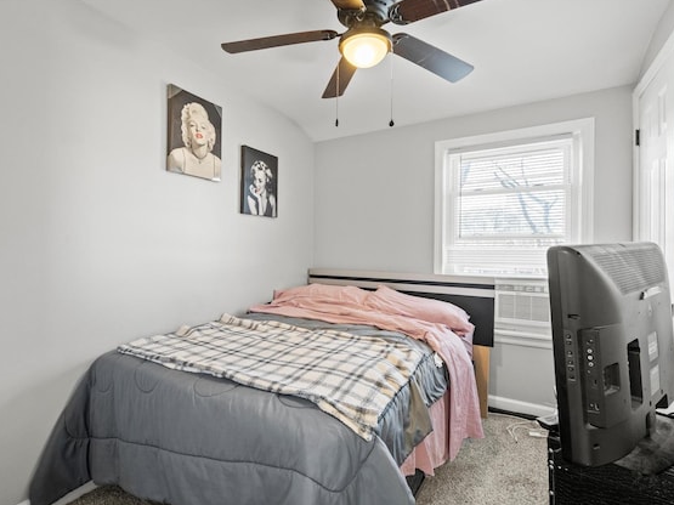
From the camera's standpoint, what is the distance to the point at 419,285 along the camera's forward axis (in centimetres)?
328

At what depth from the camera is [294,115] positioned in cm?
338

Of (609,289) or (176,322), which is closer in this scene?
(609,289)

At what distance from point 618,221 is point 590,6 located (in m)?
1.46

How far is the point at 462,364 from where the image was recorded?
2310mm

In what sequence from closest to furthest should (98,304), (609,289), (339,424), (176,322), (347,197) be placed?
(609,289), (339,424), (98,304), (176,322), (347,197)

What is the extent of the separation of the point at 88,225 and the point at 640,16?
3.10m

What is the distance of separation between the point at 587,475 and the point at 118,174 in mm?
2370

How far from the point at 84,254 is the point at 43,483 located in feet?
3.69

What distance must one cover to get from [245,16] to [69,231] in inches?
57.7

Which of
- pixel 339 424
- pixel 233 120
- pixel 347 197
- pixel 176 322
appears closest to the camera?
pixel 339 424

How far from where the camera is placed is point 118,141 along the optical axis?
2.03 meters

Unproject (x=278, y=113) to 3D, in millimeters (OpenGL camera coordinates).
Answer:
(-539, 1270, -3315)

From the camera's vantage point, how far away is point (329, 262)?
379 centimetres

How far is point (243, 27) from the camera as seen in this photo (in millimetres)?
2042

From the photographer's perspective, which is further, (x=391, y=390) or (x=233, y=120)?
(x=233, y=120)

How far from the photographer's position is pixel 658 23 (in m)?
2.03

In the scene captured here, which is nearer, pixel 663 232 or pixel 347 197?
pixel 663 232

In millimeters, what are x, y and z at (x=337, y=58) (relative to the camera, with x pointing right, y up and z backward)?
(-6, 1264, -2387)

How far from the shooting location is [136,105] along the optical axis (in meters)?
2.13

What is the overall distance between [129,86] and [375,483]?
7.77ft

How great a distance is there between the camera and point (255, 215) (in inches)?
120

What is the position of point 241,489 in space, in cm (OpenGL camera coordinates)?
(-36, -88, -135)
